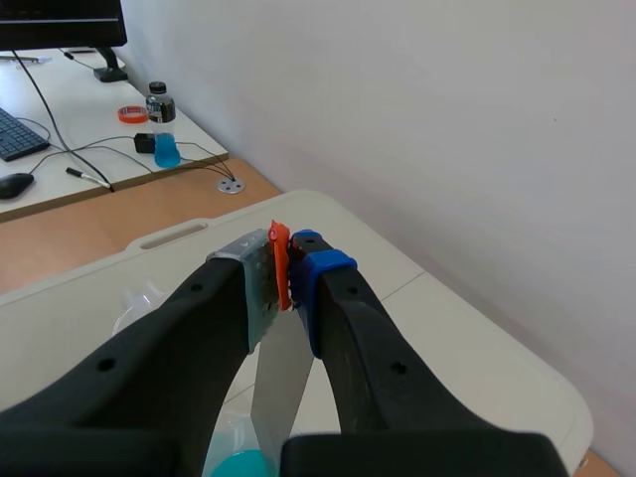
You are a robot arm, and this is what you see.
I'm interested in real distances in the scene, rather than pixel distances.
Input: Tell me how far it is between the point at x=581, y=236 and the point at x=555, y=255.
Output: 51 mm
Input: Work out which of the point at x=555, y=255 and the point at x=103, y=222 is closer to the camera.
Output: the point at x=555, y=255
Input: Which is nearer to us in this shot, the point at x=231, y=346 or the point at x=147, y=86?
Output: the point at x=231, y=346
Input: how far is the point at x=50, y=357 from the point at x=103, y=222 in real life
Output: 552 mm
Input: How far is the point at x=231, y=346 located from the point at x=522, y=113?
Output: 576 mm
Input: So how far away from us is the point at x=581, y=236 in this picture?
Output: 542 mm
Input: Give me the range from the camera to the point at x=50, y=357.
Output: 413 mm
